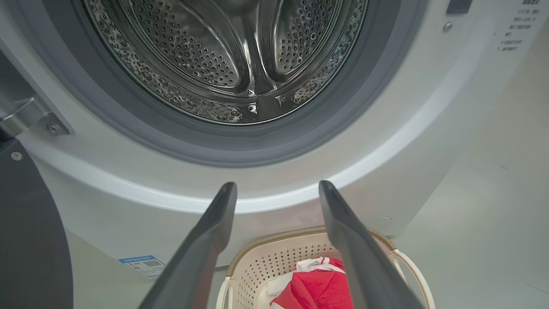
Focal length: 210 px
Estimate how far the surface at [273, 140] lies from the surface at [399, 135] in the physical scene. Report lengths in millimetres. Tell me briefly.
Looks like 163mm.
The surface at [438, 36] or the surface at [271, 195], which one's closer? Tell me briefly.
The surface at [438, 36] is nearer the lens.
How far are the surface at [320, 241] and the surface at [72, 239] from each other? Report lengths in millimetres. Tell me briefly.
Best guess: 485mm.
